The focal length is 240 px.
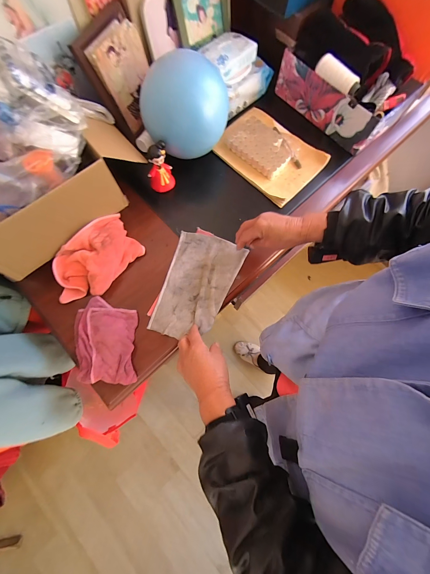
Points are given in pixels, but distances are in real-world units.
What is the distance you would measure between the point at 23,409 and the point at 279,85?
38.46 inches

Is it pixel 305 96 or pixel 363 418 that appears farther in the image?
pixel 305 96

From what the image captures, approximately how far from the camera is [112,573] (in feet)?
3.353

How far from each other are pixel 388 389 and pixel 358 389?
24 millimetres

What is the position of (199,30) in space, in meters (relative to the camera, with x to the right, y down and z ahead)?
(-0.040, -0.640, 0.609)

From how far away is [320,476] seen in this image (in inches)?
8.95

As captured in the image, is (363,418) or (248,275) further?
(248,275)

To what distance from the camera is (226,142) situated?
2.039ft

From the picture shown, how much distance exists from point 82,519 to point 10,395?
109.4 cm

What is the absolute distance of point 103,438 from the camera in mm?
757

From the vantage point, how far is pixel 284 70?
645 millimetres

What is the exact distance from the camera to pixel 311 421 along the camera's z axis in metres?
0.234

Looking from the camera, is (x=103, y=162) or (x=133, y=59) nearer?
(x=103, y=162)

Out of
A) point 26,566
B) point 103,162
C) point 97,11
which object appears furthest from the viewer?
point 26,566

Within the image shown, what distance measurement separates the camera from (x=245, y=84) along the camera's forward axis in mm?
641

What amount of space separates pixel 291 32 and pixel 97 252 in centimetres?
73.8

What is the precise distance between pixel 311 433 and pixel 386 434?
7.4 cm

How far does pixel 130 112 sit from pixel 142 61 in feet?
0.342

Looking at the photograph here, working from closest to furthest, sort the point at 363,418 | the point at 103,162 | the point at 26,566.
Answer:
the point at 363,418 < the point at 103,162 < the point at 26,566

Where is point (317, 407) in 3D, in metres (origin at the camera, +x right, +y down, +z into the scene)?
(0.098, 0.115, 0.232)

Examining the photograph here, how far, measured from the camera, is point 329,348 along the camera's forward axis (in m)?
0.257

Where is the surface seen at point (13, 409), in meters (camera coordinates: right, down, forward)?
(-0.347, 0.211, 0.418)

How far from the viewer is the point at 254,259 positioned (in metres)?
0.557
